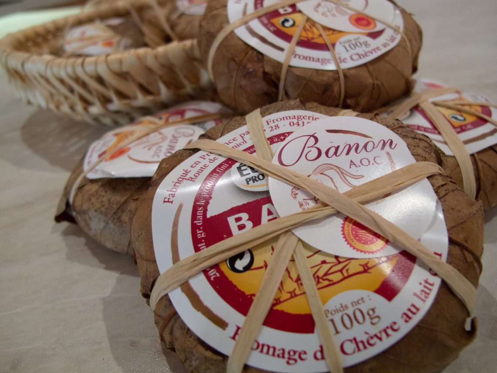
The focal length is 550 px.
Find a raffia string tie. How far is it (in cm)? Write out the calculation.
Position in the image: (140, 134)
Edge pixels: (71, 188), (222, 112)
Apparent size = √((222 − 71)² + (188 − 112)²) = 169 px
Physical size ≈ 6.1 cm
Depth = focal length × physical size / apparent size = 550 × 6.1 / 169 = 19.9 cm
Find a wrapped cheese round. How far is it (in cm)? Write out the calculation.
Position in the image: (128, 169)
Edge pixels: (71, 222), (201, 100)
Apparent size = √((201 − 71)² + (222 − 100)²) = 178 px
Physical size ≈ 5.9 cm
Depth = focal length × physical size / apparent size = 550 × 5.9 / 178 = 18.2 cm
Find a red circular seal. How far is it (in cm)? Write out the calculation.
Position in the image: (362, 237)
Edge pixels: (342, 226), (382, 248)
Apparent size = √((382 − 342)² + (248 − 226)²) = 46 px
Physical size ≈ 1.2 cm
Depth = focal length × physical size / apparent size = 550 × 1.2 / 46 = 14.3 cm
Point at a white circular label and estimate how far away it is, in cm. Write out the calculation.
Position in the image: (345, 174)
Edge pixels: (286, 140), (424, 231)
Apparent size = √((424 − 286)² + (231 − 140)²) = 165 px
Physical size ≈ 4.3 cm
Depth = focal length × physical size / apparent size = 550 × 4.3 / 165 = 14.3 cm
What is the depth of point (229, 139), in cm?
15.6
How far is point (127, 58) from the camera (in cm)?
20.4
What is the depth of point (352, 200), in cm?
13.6
